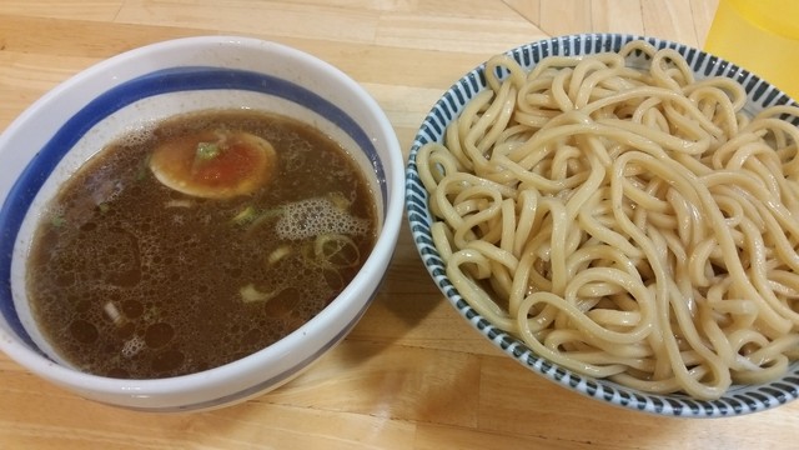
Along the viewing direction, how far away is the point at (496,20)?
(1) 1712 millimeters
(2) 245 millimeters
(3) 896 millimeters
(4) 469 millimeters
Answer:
(4) 469 millimeters
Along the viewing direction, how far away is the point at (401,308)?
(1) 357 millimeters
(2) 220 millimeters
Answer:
(1) 357 millimeters
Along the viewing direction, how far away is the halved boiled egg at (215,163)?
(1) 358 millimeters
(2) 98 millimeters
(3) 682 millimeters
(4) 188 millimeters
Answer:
(1) 358 millimeters
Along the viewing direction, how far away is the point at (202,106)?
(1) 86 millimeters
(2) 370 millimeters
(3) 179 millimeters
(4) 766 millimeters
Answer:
(2) 370 millimeters
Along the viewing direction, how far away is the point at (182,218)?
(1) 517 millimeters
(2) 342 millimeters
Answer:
(2) 342 millimeters
